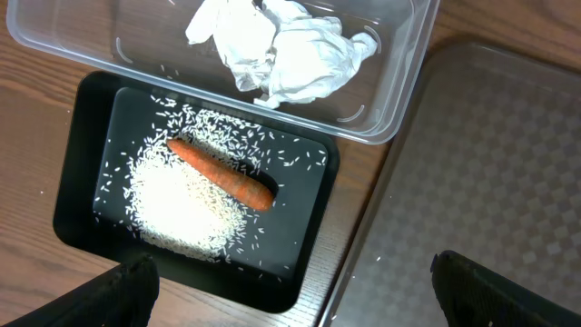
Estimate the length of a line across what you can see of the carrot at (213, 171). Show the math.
True span ≈ 12.8 cm
Edge pixels: (168, 146), (272, 204)
Span in pixels = √((272 - 168)² + (204 - 146)²) = 119 px
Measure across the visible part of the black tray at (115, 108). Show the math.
True span ≈ 27.9 cm
Edge pixels: (65, 157), (317, 229)
Span in pixels = √((317 - 65)² + (229 - 157)²) = 262 px
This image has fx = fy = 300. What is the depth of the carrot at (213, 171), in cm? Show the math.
Distance from the camera = focal length × true span / span in pixels = 300 × 12.8 / 119 = 32.3 cm
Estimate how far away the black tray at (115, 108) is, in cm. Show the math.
Distance from the camera = focal length × true span / span in pixels = 300 × 27.9 / 262 = 31.9 cm
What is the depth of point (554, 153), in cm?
29.3
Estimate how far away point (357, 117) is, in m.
0.311
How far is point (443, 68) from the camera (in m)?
0.298
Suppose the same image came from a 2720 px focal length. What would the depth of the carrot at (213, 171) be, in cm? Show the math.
Distance from the camera = focal length × true span / span in pixels = 2720 × 12.8 / 119 = 292.6 cm
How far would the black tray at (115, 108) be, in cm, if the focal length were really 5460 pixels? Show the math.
Distance from the camera = focal length × true span / span in pixels = 5460 × 27.9 / 262 = 581.4 cm
